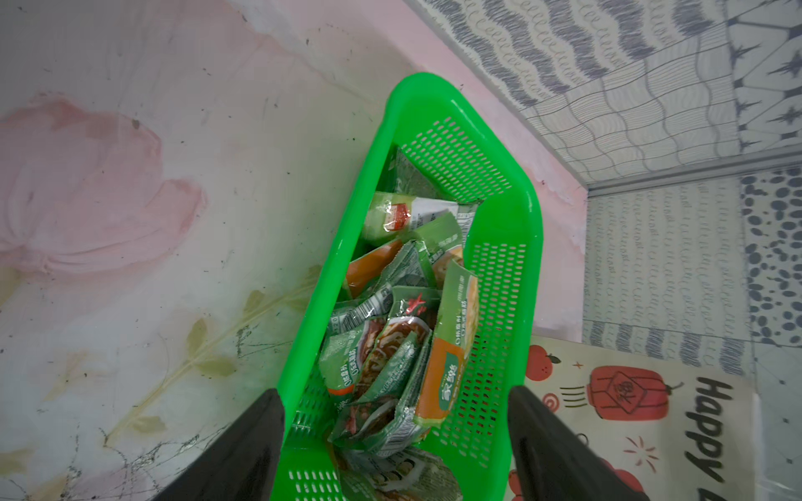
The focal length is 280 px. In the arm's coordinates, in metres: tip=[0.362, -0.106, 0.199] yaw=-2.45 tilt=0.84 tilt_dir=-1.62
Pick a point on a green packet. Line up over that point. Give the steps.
Green packet: pixel (458, 315)
Going straight down, the gripper lands at: (303, 348)
Offset right in the picture ≈ 0.138 m
Offset up in the picture ≈ 0.009 m
Picture right, in the arm's axes = (cos(yaw), sin(yaw)) = (cos(-2.45), sin(-2.45)) = (-0.770, -0.638)
Picture up, in the arm's axes = (-sin(yaw), cos(yaw)) = (0.638, -0.770)
Move = offset right · picture right + offset up · picture up = 0.138 · (-0.770, -0.638) + 0.009 · (0.638, -0.770) = (-0.101, -0.095) m
Target = tip + move = (0.362, -0.106) + (-0.101, -0.095) = (0.261, -0.201) m
Length of the move = √((-0.101)² + (-0.095)²) = 0.139 m
Lined up to begin with (within 0.02 m)? 0.139 ≥ 0.02, so no
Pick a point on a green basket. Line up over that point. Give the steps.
Green basket: pixel (432, 124)
Going straight down, the gripper lands at: (303, 348)
Offset right in the picture ≈ 0.139 m
Offset up in the picture ≈ 0.191 m
Picture right, in the arm's axes = (cos(yaw), sin(yaw)) = (cos(-2.45), sin(-2.45)) = (-0.770, -0.638)
Picture up, in the arm's axes = (-sin(yaw), cos(yaw)) = (0.638, -0.770)
Move = offset right · picture right + offset up · picture up = 0.139 · (-0.770, -0.638) + 0.191 · (0.638, -0.770) = (0.015, -0.236) m
Target = tip + move = (0.362, -0.106) + (0.015, -0.236) = (0.377, -0.342) m
Length of the move = √(0.015² + (-0.236)²) = 0.236 m
Lined up to begin with (within 0.02 m)? 0.236 ≥ 0.02, so no
